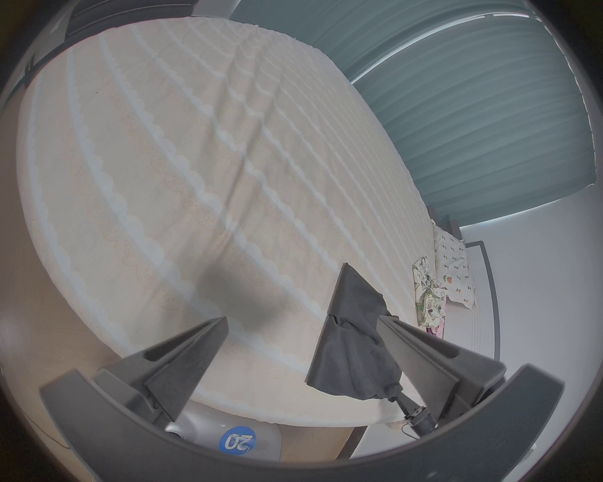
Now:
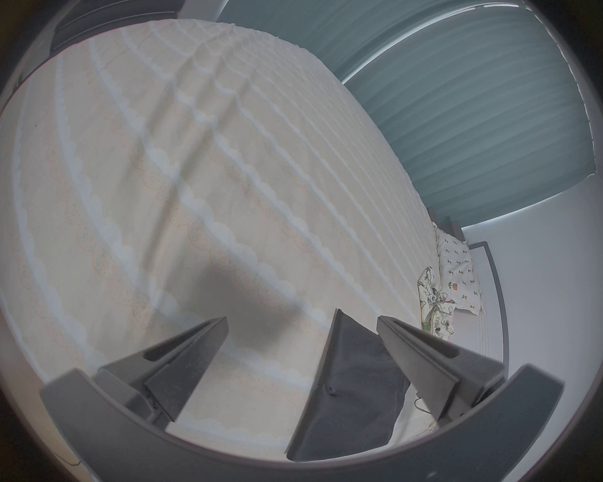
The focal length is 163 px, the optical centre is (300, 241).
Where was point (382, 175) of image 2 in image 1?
[384, 170]
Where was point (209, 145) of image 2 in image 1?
[260, 134]
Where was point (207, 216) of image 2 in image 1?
[263, 182]
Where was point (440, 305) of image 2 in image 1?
[433, 289]
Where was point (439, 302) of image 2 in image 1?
[432, 287]
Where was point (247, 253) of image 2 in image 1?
[288, 210]
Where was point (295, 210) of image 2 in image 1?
[317, 187]
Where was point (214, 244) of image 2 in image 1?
[268, 200]
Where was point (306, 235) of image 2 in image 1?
[325, 205]
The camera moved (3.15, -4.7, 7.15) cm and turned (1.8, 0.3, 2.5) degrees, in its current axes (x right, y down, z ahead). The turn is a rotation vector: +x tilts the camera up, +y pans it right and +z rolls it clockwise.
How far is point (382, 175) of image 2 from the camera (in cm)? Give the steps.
Match in image 1: (384, 170)
Lens distortion: too large to triangulate
Depth by eye ≈ 51.4 cm
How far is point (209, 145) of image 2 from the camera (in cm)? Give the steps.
Match in image 1: (260, 134)
Lens distortion: too large to triangulate
Depth by eye ≈ 14.9 cm
